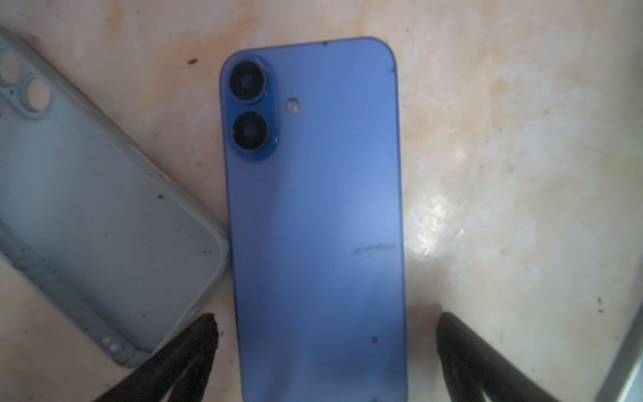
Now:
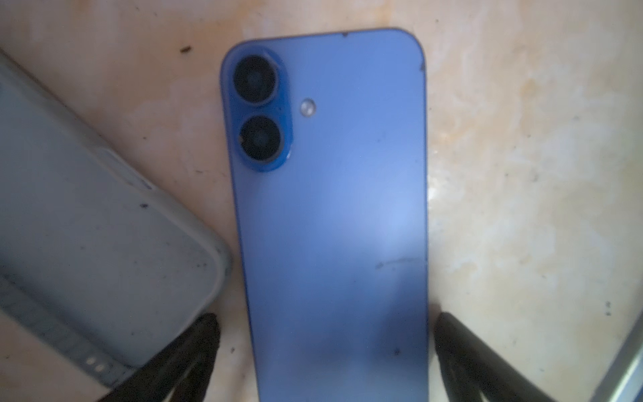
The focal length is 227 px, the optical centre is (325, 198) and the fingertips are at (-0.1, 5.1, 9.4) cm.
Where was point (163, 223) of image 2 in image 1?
[174, 211]
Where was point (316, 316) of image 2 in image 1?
[298, 301]
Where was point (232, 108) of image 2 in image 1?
[227, 105]
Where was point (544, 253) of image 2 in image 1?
[525, 245]
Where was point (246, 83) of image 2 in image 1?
[240, 85]
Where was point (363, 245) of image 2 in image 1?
[342, 231]
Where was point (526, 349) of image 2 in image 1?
[515, 346]
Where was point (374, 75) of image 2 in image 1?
[352, 77]
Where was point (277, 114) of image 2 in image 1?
[265, 109]
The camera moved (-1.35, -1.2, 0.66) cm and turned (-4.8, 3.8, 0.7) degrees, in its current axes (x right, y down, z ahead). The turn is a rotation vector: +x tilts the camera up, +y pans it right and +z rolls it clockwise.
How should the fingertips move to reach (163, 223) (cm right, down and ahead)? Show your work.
Match in image 1: (174, 211)
Lens distortion: small
With the camera's turn undone = (174, 211) rotated by (4.8, -3.8, -0.7) degrees = (152, 194)
Shift in y = 194 - 223 = -29 px
Pixels from centre = 194 - 198 = -4 px
Depth = (focal length × move down - pixels from centre × move ahead) / shift = (227 × (-1.2) - (-4) × 0.66) / (-29) = (-272.4 - (-2.64)) / (-29) = -269.76 / (-29) = 9.3 cm
Right of the camera = (x - centre x) × depth / focal length = (163 - 325) × 9.3 / 227 = -6.6 cm
Down from the camera = (y - centre y) × depth / focal length = (223 - 198) × 9.3 / 227 = 1.0 cm
From the fingertips = (right, down, depth) - fingertips = (-6.6, 1.0, 9.3) - (-0.1, 5.1, 9.4) = (-6.5, -4.1, -0.1) cm
Between the fingers? no
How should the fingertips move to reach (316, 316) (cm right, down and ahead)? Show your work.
Match in image 1: (298, 301)
Lens distortion: small
With the camera's turn undone = (298, 301) rotated by (4.8, -3.8, -0.7) degrees = (285, 280)
Shift in y = 280 - 316 = -36 px
Pixels from centre = 280 - 198 = 82 px
Depth = (focal length × move down - pixels from centre × move ahead) / shift = (227 × (-1.2) - 82 × 0.66) / (-36) = (-272.4 - 54.12) / (-36) = -326.52 / (-36) = 9.1 cm
Right of the camera ≈ -0.4 cm
Down from the camera ≈ 4.4 cm
From the fingertips = (right, down, depth) - fingertips = (-0.4, 4.4, 9.1) - (-0.1, 5.1, 9.4) = (-0.3, -0.7, -0.3) cm
Between the fingers? yes
